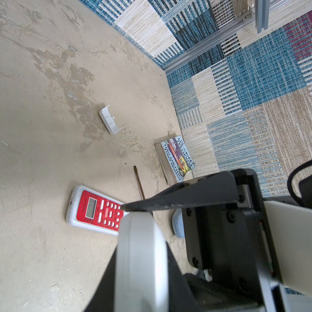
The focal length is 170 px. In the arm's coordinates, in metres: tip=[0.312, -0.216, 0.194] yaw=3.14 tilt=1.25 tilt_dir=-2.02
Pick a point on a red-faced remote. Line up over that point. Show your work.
Red-faced remote: at (97, 209)
Where the gripper would land: (7, 260)
Error right in the image: about 0.096 m
Error up in the image: about 0.067 m
Image right, in the arm's axes = (cos(yaw), sin(yaw)) = (cos(3.14), sin(3.14)) = (-1.000, 0.002)
Image up, in the arm's axes = (-sin(yaw), cos(yaw)) = (-0.002, -1.000)
Move = error right * image right + error up * image up = 0.096 * (-1.000, 0.002) + 0.067 * (-0.002, -1.000) = (-0.096, -0.067) m
Target = tip + move = (0.312, -0.216) + (-0.096, -0.067) = (0.216, -0.283) m
Distance to move = sqrt((-0.096)^2 + (-0.067)^2) = 0.117 m
Lined up to begin with (within 0.02 m)? 0.117 >= 0.02, so no
